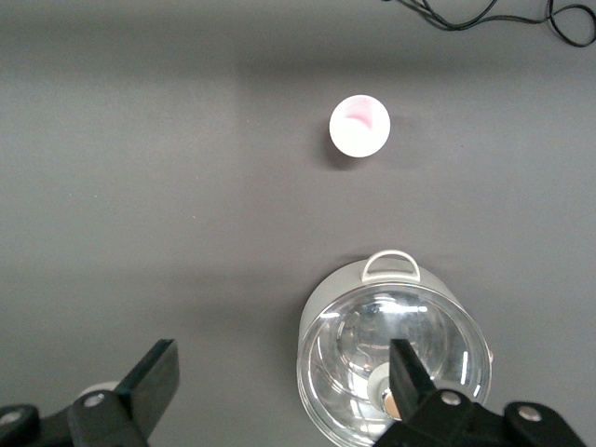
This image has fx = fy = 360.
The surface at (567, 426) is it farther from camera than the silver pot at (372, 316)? Nope.
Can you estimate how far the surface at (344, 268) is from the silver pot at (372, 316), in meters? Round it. 0.09 meters.
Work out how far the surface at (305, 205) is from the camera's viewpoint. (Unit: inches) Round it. 22 inches.
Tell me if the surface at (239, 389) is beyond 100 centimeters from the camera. Nope.
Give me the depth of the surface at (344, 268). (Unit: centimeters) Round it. 53 centimeters.
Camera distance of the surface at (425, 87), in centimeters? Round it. 52 centimeters.
